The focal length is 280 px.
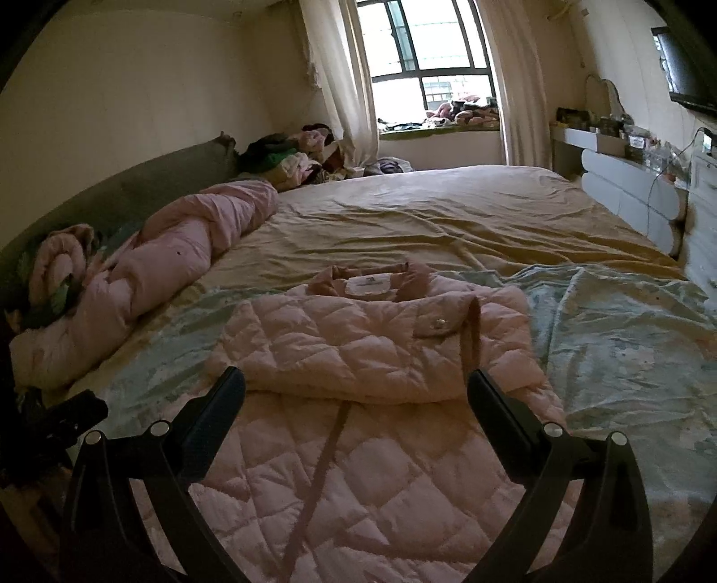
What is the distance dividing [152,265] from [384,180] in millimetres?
1213

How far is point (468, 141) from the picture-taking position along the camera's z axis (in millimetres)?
2175

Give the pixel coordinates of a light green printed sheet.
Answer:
(628, 341)

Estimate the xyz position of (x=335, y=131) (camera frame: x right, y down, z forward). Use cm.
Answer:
(-19.3, -153.5, 225.6)

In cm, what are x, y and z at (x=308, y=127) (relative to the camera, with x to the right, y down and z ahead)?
(-46.6, -163.3, 229.2)

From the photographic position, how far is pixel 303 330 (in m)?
0.39

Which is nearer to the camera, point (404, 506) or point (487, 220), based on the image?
point (404, 506)

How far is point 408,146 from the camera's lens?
2.38 m

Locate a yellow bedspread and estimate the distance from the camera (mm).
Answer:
(448, 215), 787 mm

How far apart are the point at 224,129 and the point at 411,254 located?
2.20m

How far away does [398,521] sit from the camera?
18.3 centimetres

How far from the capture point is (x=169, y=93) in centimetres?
128.8

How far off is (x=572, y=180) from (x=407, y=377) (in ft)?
8.67

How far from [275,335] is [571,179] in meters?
2.75

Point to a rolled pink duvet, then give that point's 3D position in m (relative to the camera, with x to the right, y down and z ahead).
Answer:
(157, 278), at (-0.634, -0.052, 0.709)

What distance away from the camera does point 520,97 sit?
1.64 meters

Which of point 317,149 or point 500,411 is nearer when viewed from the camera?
point 500,411

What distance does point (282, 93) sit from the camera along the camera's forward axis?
2.23m

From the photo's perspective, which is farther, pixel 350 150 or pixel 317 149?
pixel 350 150

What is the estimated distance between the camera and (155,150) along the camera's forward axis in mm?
1308
